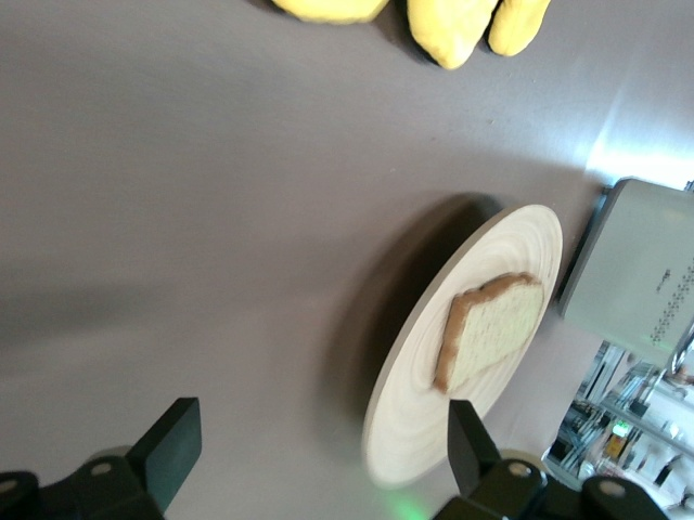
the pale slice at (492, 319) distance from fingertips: 10.7 inches
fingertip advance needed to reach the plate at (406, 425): 8.3 inches
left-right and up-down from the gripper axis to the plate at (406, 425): Right 2.4 inches / down 4.1 inches
